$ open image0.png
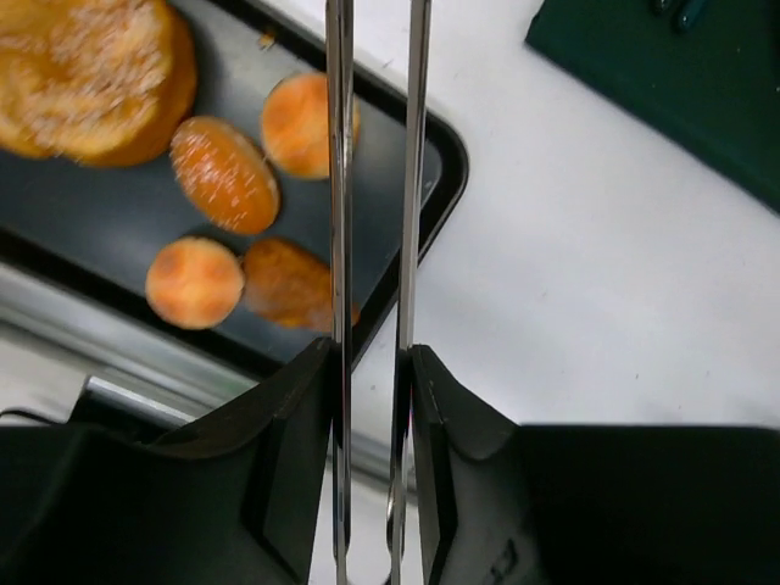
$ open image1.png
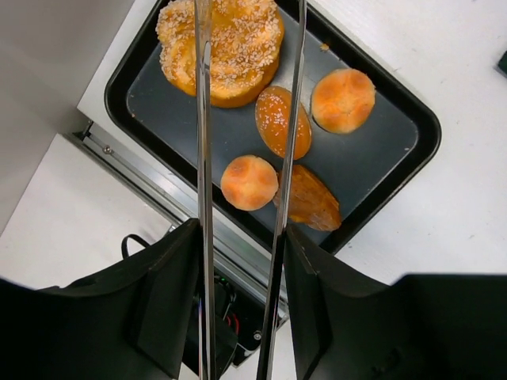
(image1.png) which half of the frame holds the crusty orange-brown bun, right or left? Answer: Right.
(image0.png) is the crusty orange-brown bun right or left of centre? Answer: Left.
